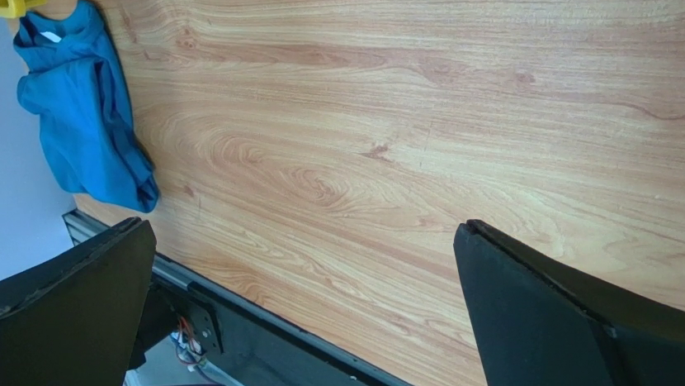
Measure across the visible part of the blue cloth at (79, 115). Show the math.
Real span ≈ 21.9 cm
Opposite edges: (49, 19), (107, 202)
Span in the image = √((107 − 49)² + (202 − 19)²) = 192 px
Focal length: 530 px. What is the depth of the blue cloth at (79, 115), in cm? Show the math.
Depth = focal length × real span ÷ span in the image = 530 × 21.9 ÷ 192 = 60.5 cm
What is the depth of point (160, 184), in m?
0.591
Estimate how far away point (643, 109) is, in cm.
22.9
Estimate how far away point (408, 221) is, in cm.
35.3
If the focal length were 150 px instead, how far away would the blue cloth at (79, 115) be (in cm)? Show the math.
Depth = focal length × real span ÷ span in the image = 150 × 21.9 ÷ 192 = 17.1 cm
